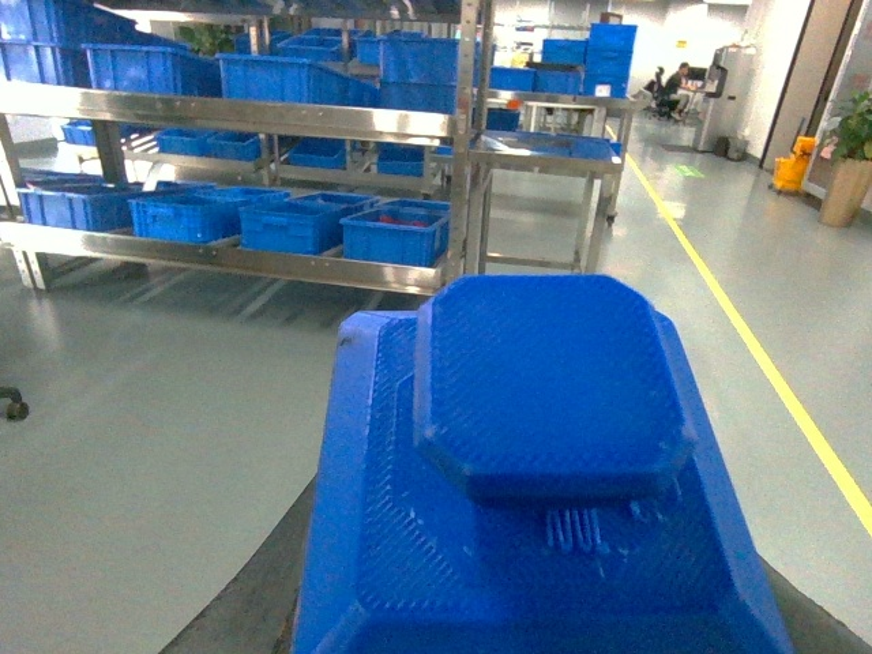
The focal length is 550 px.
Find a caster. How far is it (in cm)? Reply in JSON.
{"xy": [17, 412], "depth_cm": 171.6}
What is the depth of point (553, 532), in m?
0.062
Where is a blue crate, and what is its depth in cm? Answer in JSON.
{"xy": [138, 68], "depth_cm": 191.9}
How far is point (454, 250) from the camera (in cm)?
214.6
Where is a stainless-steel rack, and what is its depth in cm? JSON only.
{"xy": [461, 252], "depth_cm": 215.4}
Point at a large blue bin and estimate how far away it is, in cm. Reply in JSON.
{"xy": [507, 450], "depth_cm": 5.9}
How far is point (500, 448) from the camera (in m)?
0.059
